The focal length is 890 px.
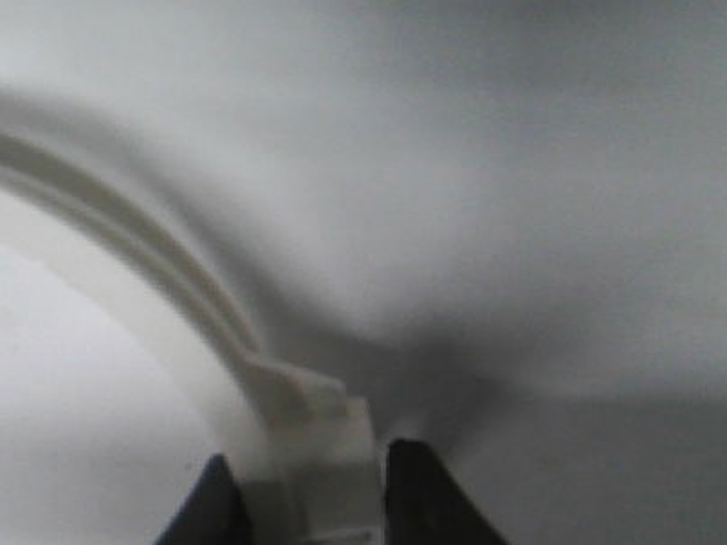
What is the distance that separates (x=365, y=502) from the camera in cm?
9.6

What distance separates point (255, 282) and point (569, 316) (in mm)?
43

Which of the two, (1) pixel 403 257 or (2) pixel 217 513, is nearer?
(2) pixel 217 513

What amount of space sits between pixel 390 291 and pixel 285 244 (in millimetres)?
16

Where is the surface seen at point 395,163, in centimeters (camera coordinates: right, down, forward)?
(0.4, -1.4, 11.7)

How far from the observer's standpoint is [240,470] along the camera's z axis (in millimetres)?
109

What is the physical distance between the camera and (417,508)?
0.094 metres

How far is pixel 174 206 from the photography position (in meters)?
0.119

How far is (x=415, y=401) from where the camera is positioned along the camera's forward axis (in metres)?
0.127

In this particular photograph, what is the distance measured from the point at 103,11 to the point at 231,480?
0.200ft

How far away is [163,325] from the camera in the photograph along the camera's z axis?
107 millimetres

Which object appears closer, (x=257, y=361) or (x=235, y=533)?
(x=235, y=533)

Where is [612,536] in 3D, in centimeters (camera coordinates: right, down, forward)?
(3.6, 3.9, 13.3)

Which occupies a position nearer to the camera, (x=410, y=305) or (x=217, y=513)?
(x=217, y=513)

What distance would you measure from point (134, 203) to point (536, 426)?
0.211 feet

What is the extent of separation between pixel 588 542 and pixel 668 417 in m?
0.022

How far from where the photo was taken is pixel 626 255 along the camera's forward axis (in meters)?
0.121

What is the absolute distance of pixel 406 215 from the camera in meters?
0.119

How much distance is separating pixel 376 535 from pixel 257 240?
4.6 cm

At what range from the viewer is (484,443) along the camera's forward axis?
0.129 m

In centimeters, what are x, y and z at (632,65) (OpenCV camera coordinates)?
(3.3, -2.6, 11.4)
